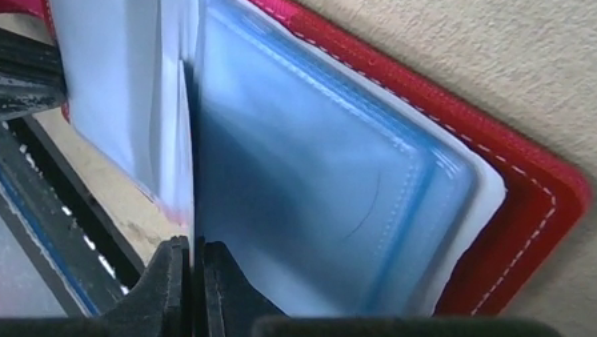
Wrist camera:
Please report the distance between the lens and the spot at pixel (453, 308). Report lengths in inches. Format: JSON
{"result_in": 4.9}

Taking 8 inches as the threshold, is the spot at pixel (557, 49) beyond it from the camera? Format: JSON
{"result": false}

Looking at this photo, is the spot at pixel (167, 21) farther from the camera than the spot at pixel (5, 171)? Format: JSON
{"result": false}

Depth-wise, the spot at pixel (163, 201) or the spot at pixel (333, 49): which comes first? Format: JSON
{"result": "spot at pixel (333, 49)"}

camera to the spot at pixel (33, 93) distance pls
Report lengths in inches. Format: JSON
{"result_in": 7.2}

